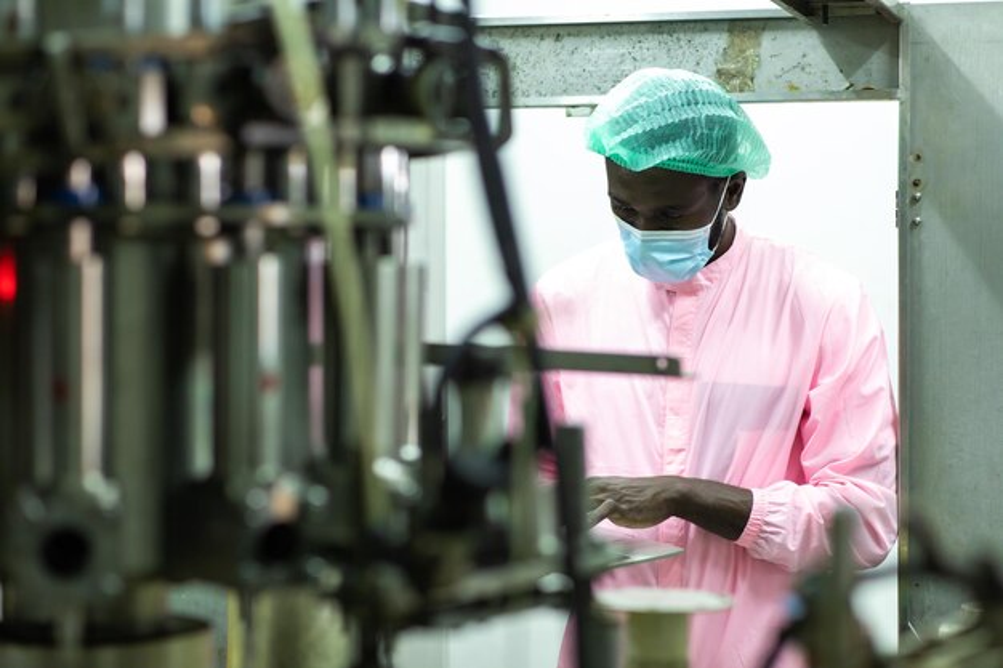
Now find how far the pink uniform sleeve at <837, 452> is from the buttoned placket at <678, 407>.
Approx. 0.22 metres.

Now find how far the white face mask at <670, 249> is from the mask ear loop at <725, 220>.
Approx. 0.13 metres.

